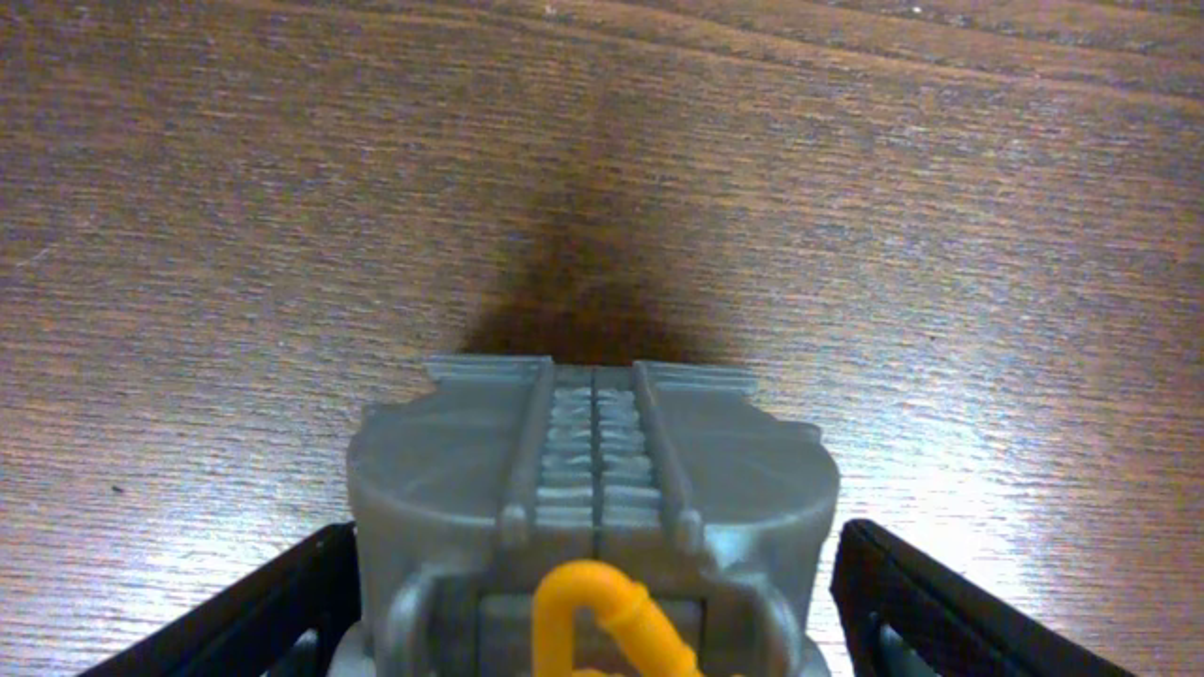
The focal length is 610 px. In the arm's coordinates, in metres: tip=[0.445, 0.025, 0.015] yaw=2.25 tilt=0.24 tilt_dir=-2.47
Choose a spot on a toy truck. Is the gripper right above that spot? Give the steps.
Toy truck: pixel (593, 452)
Going straight down, the gripper lands at: (599, 482)
Offset right in the picture ≈ -0.001 m
Offset up in the picture ≈ 0.024 m
Picture right, in the arm's axes = (cos(yaw), sin(yaw)) = (cos(2.25), sin(2.25)) = (-0.628, 0.778)
Picture up, in the arm's axes = (-sin(yaw), cos(yaw)) = (-0.778, -0.628)
Move = offset right · picture right + offset up · picture up = -0.001 · (-0.628, 0.778) + 0.024 · (-0.778, -0.628) = (-0.018, -0.016) m
Goal = tip + move = (0.445, 0.025) + (-0.018, -0.016) = (0.427, 0.009) m
Length of the move = √((-0.018)² + (-0.016)²) = 0.024 m
Lined up (within 0.02 m)? 0.024 ≥ 0.02, so no
